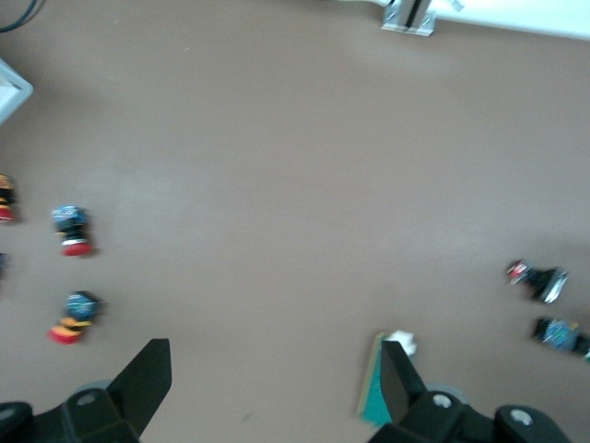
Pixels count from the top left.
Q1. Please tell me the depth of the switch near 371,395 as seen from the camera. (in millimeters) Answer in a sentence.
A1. The camera sees the switch near 371,395 at a depth of 494 millimeters.

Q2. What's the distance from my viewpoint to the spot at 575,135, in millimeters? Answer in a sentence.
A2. From where the picture was taken, the spot at 575,135 is about 552 millimeters away.

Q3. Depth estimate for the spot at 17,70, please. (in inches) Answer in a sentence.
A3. In camera coordinates, the spot at 17,70 has a depth of 24.2 inches.

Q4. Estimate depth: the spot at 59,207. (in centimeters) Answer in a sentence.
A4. The distance from the camera to the spot at 59,207 is 58.1 centimeters.

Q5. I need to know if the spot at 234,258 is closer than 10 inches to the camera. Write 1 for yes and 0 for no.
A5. 0

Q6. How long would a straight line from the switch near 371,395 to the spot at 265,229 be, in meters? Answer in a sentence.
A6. The estimated distance from the spot at 265,229 to the switch near 371,395 is 0.284 meters.

